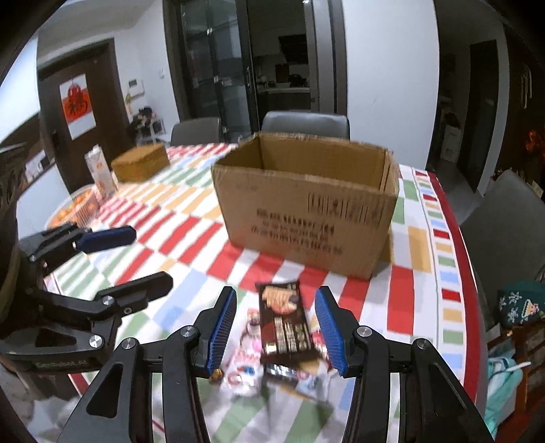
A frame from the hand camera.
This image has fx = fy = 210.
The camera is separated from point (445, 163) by 232.4 cm.
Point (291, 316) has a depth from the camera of 23.4 cm.
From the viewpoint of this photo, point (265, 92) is 300.2 cm away.
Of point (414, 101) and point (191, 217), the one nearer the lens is point (191, 217).
